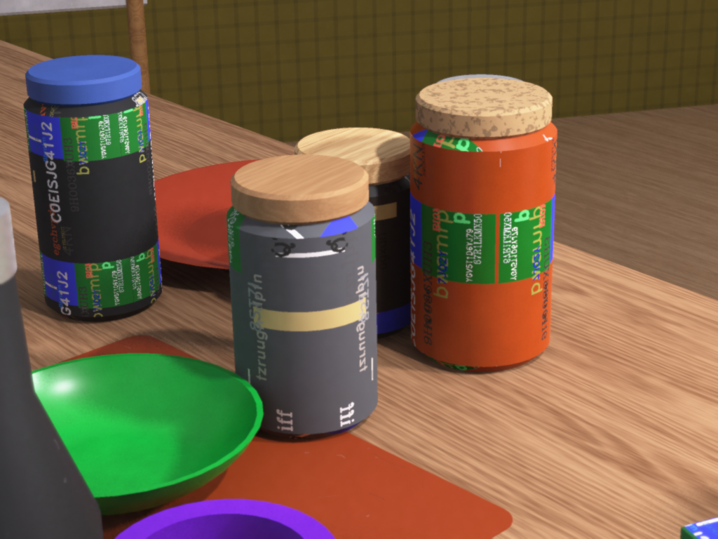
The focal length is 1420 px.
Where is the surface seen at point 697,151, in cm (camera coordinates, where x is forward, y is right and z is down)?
(379.6, 90.2, -31.3)

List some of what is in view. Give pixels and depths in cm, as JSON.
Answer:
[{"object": "bowl", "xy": [148, 424], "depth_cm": 72.9}]

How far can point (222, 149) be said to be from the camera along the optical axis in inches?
46.80

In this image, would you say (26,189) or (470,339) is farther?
(26,189)

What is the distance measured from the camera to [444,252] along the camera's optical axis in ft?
2.51

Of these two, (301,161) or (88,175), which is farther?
(88,175)

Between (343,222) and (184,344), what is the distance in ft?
0.61

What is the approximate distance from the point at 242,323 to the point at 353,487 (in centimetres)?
10.0

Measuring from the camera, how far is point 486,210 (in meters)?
0.75

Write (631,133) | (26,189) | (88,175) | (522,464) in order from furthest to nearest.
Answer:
(631,133) → (26,189) → (88,175) → (522,464)

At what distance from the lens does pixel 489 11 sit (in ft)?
12.97

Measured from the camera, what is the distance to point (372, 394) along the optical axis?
0.73 metres

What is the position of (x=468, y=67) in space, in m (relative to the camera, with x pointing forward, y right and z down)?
(3.999, 0.306, -0.566)

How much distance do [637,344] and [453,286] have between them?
0.12 m

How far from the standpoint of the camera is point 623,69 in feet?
13.50

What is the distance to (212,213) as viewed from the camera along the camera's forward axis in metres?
1.03

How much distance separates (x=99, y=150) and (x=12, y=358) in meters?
0.47

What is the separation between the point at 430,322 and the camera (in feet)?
2.59
